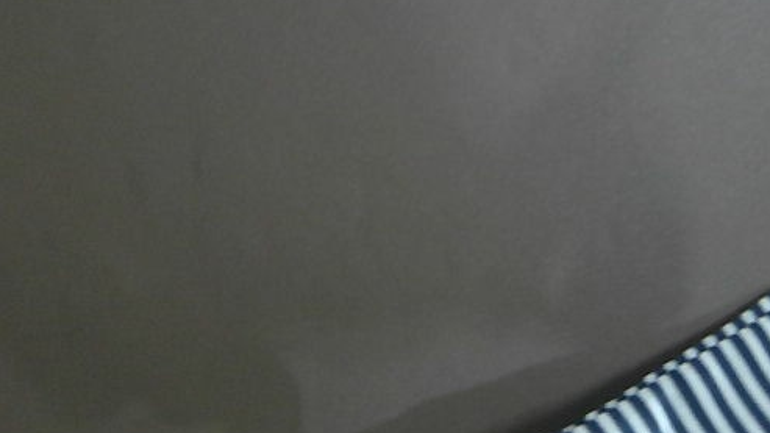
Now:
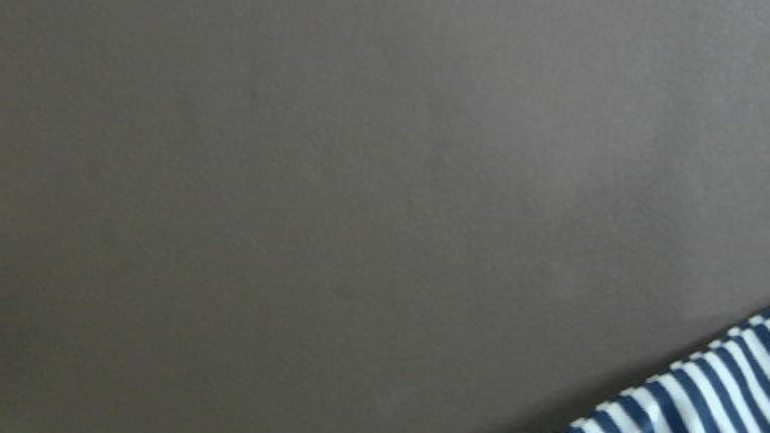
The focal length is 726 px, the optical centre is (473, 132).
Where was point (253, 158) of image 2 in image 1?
[200, 223]
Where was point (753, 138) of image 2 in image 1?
[665, 195]
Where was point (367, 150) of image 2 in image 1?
[306, 214]
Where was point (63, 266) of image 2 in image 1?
[22, 326]
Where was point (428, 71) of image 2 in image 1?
[363, 139]
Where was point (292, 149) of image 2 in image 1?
[236, 214]
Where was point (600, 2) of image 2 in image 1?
[523, 73]
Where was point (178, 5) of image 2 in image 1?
[128, 82]
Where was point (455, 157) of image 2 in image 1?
[388, 218]
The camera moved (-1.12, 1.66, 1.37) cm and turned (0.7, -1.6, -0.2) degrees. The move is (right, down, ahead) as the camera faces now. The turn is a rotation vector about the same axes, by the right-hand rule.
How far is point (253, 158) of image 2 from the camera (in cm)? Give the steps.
In image 1: (200, 223)
Lens distortion: small
Without the rotation = (200, 223) rotated by (-0.7, 1.6, 0.2) degrees = (222, 230)
Disparity in y = 230 - 158 = 72 px
Pixels from centre = 230 - 132 = 98 px
Depth = (focal length × move down - pixels from centre × move ahead) / disparity = (726 × 1.66 - 98 × 1.37) / 72 = (1205.16 - 134.26) / 72 = 1070.9 / 72 = 14.9 cm
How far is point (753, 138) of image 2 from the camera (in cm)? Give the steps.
In image 1: (665, 195)
Lens distortion: small
Without the rotation = (665, 195) rotated by (-0.7, 1.6, 0.2) degrees = (687, 205)
Disparity in y = 205 - 138 = 67 px
Pixels from centre = 205 - 132 = 73 px
Depth = (focal length × move down - pixels from centre × move ahead) / disparity = (726 × 1.66 - 73 × 1.37) / 67 = (1205.16 - 100.01) / 67 = 1105.15 / 67 = 16.5 cm
